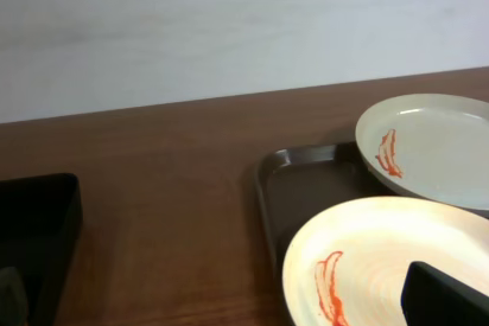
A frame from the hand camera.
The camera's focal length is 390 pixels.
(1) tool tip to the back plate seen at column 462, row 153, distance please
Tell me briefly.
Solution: 412 millimeters in a straight line.
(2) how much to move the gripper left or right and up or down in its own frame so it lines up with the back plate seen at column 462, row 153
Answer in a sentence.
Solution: Move the gripper 262 millimeters to the right and 111 millimeters down.
